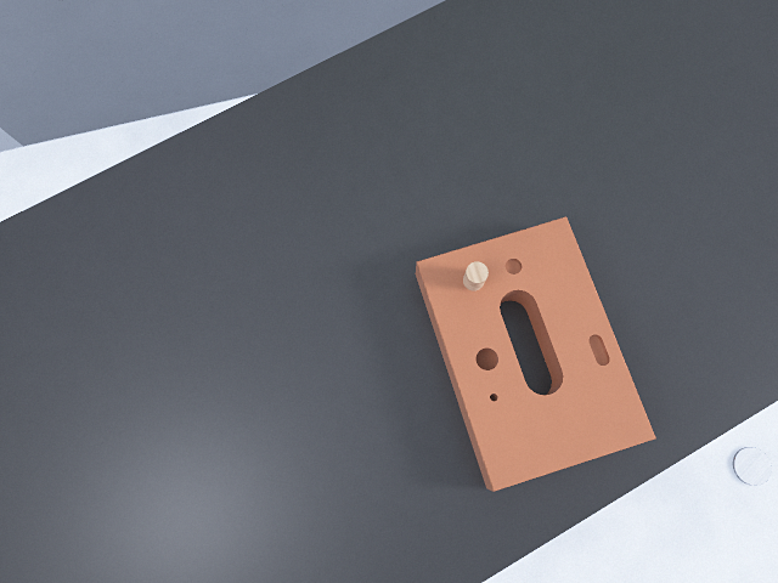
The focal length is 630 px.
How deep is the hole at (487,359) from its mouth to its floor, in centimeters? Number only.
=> 1.2
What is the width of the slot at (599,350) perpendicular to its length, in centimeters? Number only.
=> 0.7
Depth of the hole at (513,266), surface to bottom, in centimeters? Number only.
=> 0.4
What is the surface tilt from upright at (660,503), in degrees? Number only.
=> 90
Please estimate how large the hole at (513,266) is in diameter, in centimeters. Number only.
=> 0.9
